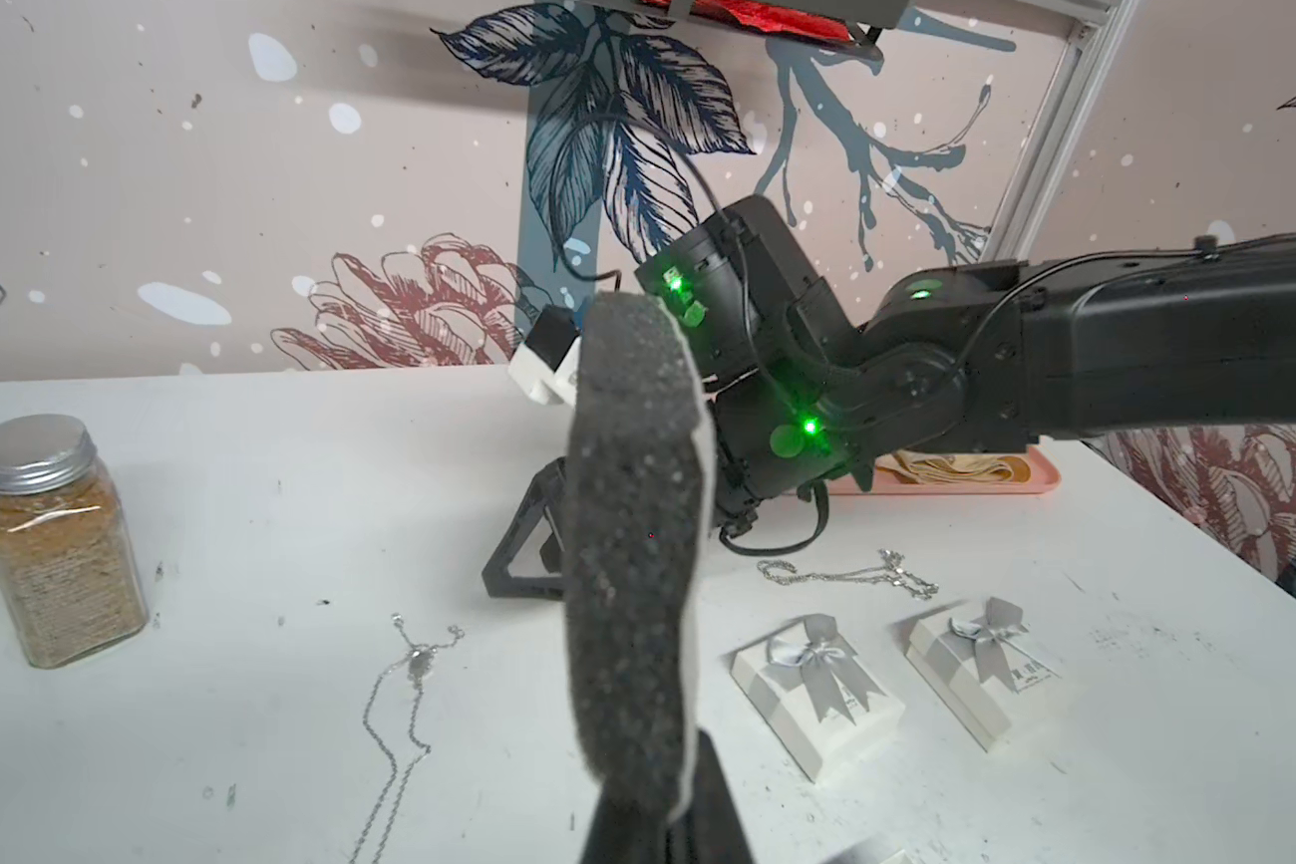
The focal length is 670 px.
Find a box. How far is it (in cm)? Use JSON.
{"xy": [824, 705], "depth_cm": 39.0}
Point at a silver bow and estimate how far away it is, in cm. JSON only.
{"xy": [997, 626], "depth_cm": 44.6}
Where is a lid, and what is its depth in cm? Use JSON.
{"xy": [34, 451], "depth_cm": 30.7}
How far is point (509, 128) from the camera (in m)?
0.61
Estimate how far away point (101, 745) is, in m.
0.32
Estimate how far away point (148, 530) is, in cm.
42.5
